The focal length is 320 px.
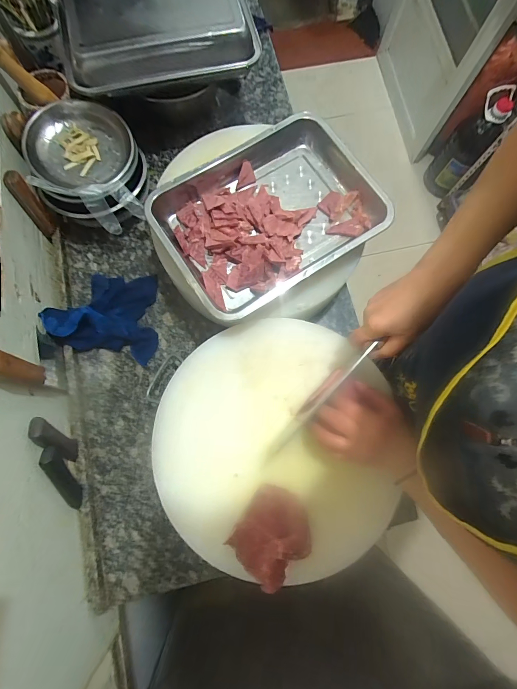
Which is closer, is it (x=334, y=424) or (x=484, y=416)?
(x=484, y=416)

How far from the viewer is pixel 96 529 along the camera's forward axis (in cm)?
52.2

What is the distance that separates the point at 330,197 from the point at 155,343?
41.1 cm

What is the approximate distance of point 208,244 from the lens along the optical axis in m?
0.517

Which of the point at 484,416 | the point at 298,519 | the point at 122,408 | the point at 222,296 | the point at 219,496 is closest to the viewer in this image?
the point at 484,416

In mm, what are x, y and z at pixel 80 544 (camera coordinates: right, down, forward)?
(-277, 312, 493)

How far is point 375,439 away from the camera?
392 mm

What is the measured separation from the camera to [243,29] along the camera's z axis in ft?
1.789

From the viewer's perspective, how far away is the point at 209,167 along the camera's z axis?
52.5 cm

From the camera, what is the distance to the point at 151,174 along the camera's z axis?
0.668 meters

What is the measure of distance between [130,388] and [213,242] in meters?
0.299

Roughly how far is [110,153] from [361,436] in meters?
0.654

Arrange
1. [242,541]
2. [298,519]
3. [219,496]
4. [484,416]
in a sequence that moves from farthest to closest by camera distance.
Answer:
[219,496], [298,519], [242,541], [484,416]

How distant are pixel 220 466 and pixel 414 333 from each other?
320 millimetres

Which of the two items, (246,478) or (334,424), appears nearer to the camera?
(334,424)

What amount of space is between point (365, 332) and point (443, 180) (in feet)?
4.770

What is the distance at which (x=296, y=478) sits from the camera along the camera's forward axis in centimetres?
45.7

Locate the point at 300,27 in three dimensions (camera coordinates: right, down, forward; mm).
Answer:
(246, -1849, 1843)

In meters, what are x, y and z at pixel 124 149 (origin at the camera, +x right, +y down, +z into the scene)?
(-0.253, -0.368, 0.596)

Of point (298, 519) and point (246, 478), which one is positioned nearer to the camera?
point (298, 519)

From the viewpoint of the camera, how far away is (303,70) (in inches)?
67.92

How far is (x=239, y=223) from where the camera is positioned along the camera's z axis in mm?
524

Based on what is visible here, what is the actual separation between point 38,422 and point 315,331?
1.374 ft
